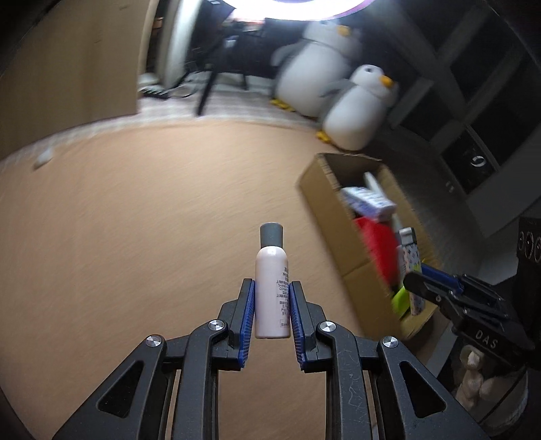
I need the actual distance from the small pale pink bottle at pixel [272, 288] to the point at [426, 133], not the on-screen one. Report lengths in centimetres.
Roughly 162.0 centimetres.
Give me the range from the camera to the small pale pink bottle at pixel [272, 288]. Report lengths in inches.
I'd estimate 4.4 inches.
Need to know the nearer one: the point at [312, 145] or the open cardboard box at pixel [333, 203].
That's the open cardboard box at pixel [333, 203].
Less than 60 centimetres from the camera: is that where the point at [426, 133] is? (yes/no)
No.
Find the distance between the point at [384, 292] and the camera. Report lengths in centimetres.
I'd estimate 18.1 centimetres.
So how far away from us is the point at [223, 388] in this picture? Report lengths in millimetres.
Depth: 139 millimetres.
